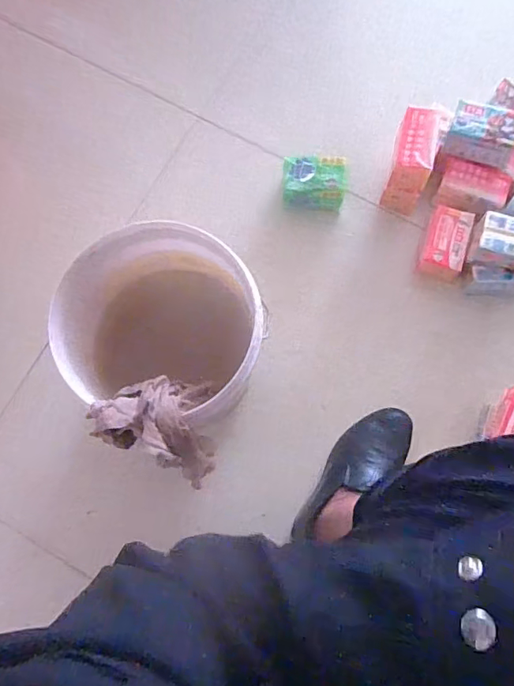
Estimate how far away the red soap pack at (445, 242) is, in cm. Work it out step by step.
Edge pixels: (455, 208), (436, 277)
Physical size ≈ 12.3 cm
Size in the image = √((455 − 436)² + (277 − 208)²) = 72 px
Focal length ≈ 500 px
Depth = focal length × physical size / size in the image = 500 × 12.3 / 72 = 85.4 cm
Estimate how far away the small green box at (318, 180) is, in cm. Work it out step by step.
Edge pixels: (281, 184), (347, 184)
Physical size ≈ 11.8 cm
Size in the image = 347 − 281 = 66 px
Depth = focal length × physical size / size in the image = 500 × 11.8 / 66 = 89.4 cm
